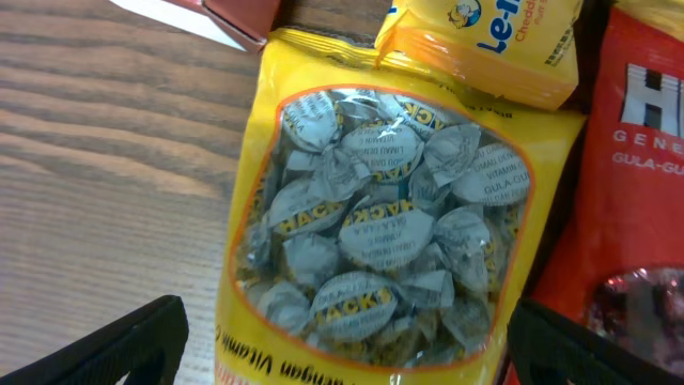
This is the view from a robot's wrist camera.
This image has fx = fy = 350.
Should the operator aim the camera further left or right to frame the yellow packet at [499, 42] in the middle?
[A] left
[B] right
B
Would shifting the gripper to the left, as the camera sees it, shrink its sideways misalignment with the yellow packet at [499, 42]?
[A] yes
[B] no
B
